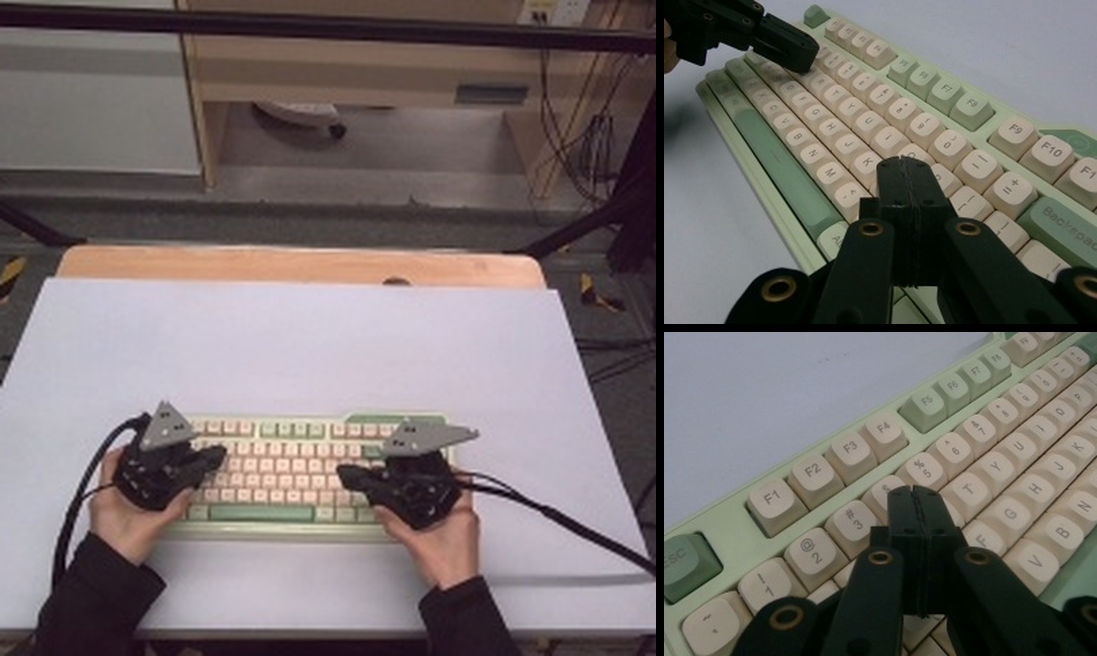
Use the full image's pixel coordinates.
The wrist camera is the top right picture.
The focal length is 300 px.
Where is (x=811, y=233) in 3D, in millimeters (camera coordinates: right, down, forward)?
(-34, 35, 143)

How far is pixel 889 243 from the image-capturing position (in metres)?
0.06

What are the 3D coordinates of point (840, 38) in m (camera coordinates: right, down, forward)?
(-0.032, -0.098, 0.231)

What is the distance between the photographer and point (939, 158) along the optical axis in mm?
154

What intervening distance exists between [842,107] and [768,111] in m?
0.05

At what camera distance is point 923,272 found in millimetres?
76

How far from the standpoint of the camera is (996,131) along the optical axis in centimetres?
15.2

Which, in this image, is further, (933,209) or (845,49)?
(845,49)

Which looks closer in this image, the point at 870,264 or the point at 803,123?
the point at 870,264

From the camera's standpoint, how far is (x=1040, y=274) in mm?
112

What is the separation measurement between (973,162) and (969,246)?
0.09 meters

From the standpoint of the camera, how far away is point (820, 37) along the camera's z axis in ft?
0.82

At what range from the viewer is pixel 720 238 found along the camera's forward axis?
17.8cm

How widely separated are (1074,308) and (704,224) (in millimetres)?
200

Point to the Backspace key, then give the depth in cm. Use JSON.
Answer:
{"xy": [1071, 233], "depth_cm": 11.7}

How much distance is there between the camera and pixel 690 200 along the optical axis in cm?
19.9

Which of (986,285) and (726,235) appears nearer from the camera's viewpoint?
(986,285)

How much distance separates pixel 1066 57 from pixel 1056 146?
0.444ft
